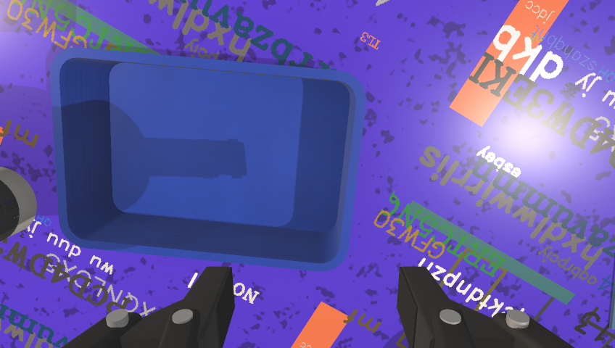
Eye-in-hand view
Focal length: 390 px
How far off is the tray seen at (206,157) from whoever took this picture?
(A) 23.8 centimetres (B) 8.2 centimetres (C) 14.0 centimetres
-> A
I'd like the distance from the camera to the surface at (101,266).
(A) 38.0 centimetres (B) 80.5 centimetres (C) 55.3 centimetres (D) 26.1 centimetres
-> D
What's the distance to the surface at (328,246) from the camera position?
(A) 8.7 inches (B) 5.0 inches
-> A
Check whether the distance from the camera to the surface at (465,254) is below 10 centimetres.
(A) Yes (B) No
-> B
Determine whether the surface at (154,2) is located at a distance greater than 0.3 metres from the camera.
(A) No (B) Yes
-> A
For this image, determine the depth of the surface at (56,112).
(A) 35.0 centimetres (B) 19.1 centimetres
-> B
